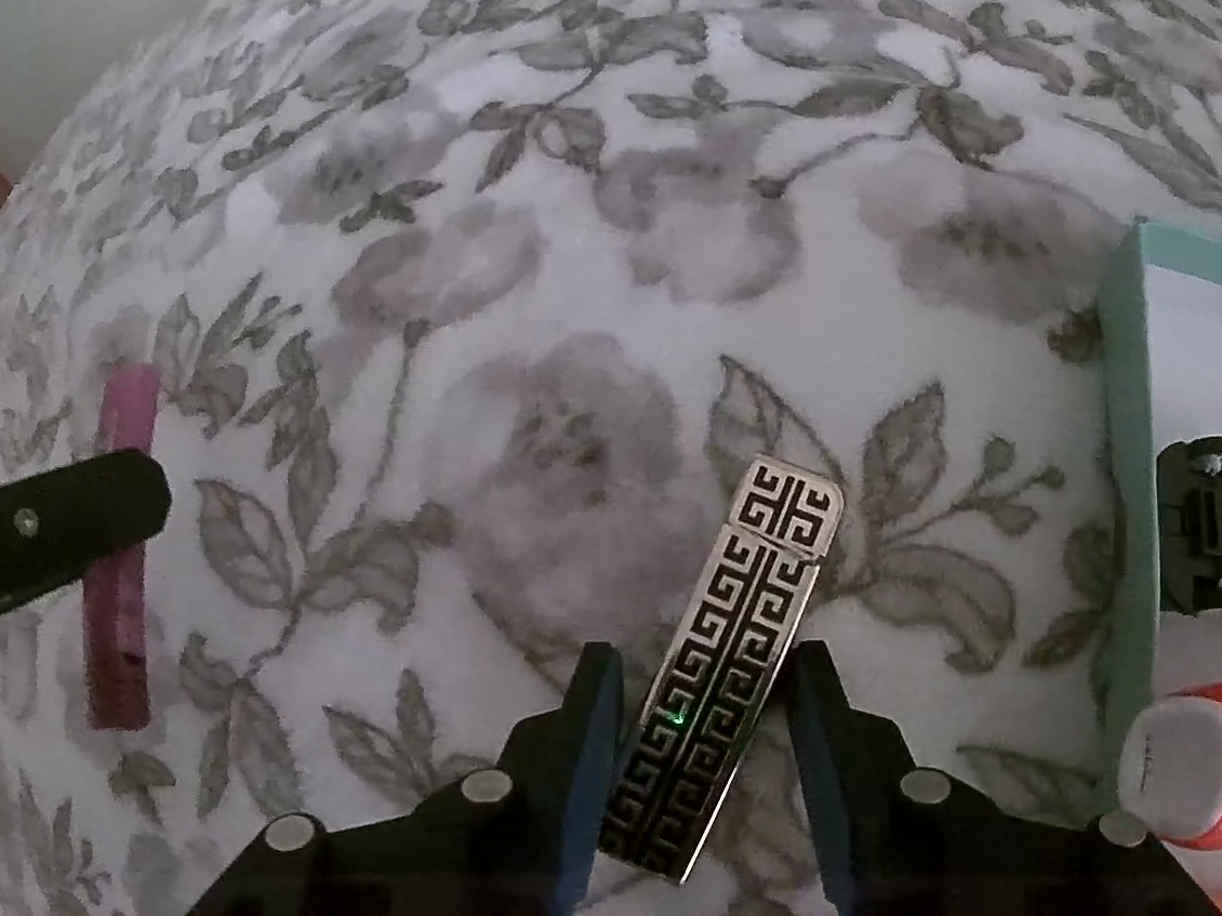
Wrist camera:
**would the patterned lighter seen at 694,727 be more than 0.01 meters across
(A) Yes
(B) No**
(A) Yes

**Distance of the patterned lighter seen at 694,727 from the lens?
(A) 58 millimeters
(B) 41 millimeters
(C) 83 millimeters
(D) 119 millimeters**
(D) 119 millimeters

